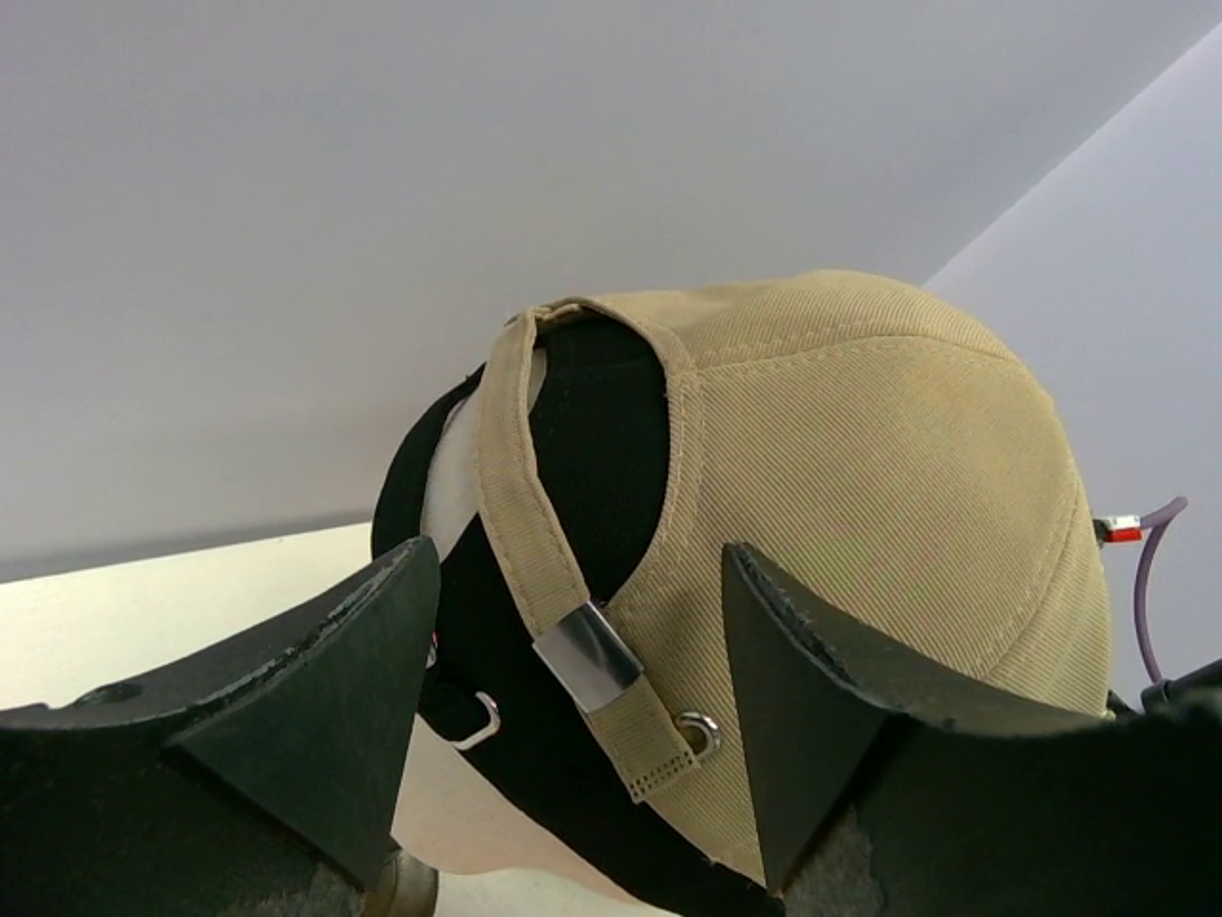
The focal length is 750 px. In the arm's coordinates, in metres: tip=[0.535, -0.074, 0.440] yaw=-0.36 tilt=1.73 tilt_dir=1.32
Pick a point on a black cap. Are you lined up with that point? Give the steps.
Black cap: pixel (594, 428)
Going straight down, the gripper lands at: (545, 592)
Gap right in the image ≈ -0.003 m
Gap up in the image ≈ 0.029 m
Image right, in the arm's axes = (cos(yaw), sin(yaw)) = (cos(-0.36), sin(-0.36)) = (0.936, -0.352)
Image up, in the arm's axes = (-sin(yaw), cos(yaw)) = (0.352, 0.936)
Move = gap right * image right + gap up * image up = -0.003 * (0.936, -0.352) + 0.029 * (0.352, 0.936) = (0.007, 0.028) m
New position = tip + move = (0.535, -0.074) + (0.007, 0.028) = (0.542, -0.046) m
Distance to move = sqrt(0.007^2 + 0.028^2) = 0.029 m
Lined up (within 0.02 m)? 0.029 >= 0.02, so no
